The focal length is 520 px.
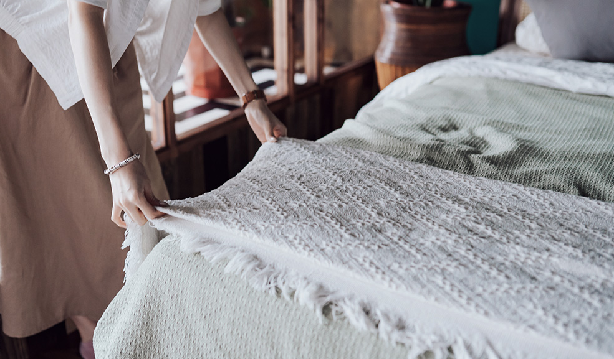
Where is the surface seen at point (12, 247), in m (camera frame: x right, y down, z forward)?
(-0.61, 0.14, 1.08)

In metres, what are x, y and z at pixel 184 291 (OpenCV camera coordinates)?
(-0.16, 0.15, 0.70)

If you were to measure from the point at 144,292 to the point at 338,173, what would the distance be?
346 mm

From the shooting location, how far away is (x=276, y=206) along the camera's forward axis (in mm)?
751

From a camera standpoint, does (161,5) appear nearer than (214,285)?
No

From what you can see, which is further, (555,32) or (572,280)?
(555,32)

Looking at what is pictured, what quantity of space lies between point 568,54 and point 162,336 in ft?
5.16

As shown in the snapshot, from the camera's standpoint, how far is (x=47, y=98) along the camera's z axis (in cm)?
105

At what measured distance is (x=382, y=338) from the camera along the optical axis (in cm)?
58

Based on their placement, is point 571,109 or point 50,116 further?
point 571,109

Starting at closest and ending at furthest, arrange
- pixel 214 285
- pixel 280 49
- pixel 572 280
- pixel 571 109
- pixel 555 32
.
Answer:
pixel 572 280 → pixel 214 285 → pixel 571 109 → pixel 555 32 → pixel 280 49

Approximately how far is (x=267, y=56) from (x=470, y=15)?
109cm

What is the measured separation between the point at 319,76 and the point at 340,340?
1927 mm

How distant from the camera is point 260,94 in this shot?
1.10 meters

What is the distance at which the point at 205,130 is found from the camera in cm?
183

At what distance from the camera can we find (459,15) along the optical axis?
7.41ft

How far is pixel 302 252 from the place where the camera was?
65 centimetres

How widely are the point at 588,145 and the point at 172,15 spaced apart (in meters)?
0.88

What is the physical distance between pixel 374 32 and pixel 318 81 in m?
0.59

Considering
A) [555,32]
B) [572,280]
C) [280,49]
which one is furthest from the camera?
[280,49]

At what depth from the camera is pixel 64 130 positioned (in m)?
1.07

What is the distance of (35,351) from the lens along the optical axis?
4.48 feet

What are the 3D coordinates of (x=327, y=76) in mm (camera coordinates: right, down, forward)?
(98, -493, 2504)
